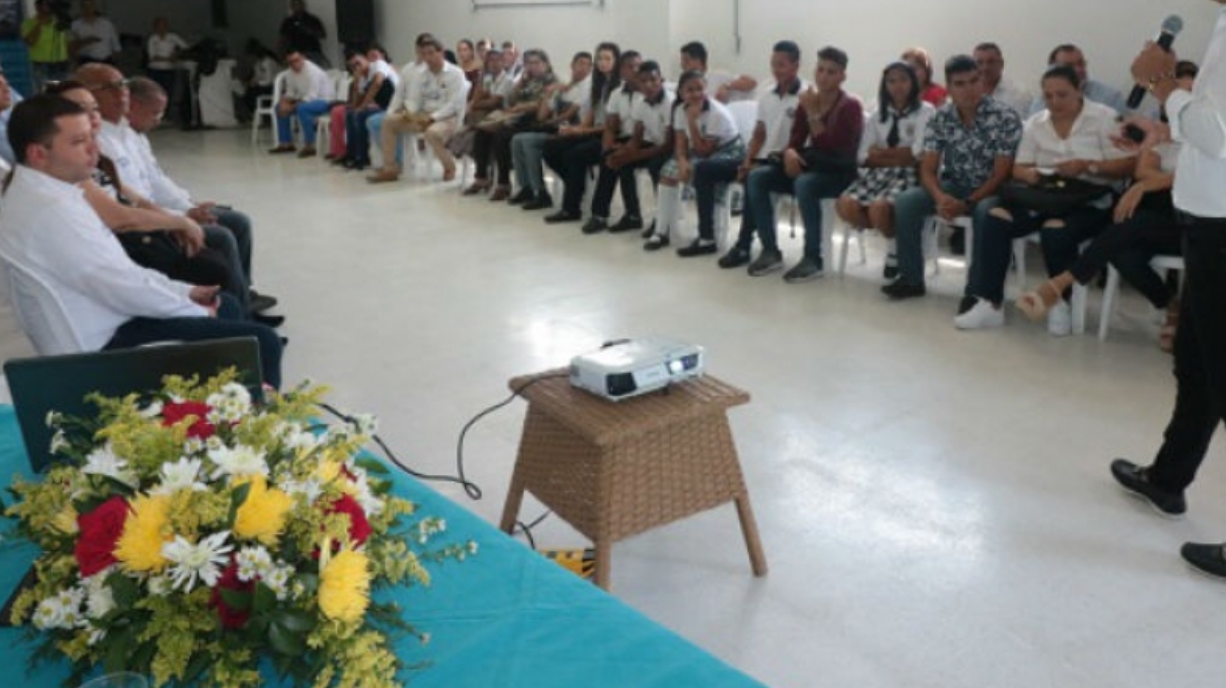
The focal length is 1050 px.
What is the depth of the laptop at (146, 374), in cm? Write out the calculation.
Edges: (15, 418), (257, 346)
Physical size ≈ 37.3 cm
Size in the image = √((257 - 15)² + (418 - 346)²) = 252 px
Depth = focal length · physical size / size in the image = 1050 · 37.3 / 252 = 155.4 cm
